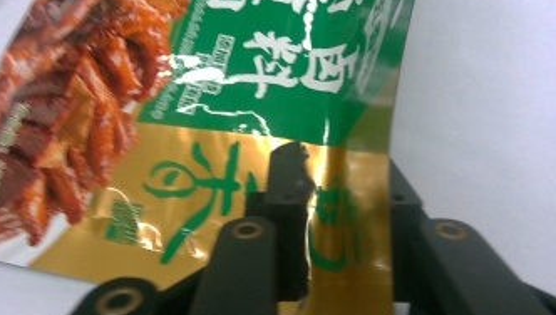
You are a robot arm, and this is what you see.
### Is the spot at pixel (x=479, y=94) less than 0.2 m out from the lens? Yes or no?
yes

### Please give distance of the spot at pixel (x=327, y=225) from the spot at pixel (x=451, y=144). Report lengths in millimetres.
60 mm

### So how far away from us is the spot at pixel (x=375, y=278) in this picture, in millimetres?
Depth: 77 mm.

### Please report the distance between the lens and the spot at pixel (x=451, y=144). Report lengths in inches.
Somewhere near 4.8 in.

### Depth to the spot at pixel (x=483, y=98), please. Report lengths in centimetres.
Around 12.5 cm.

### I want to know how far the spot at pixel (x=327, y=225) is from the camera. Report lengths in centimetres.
Roughly 9.1 cm from the viewpoint.

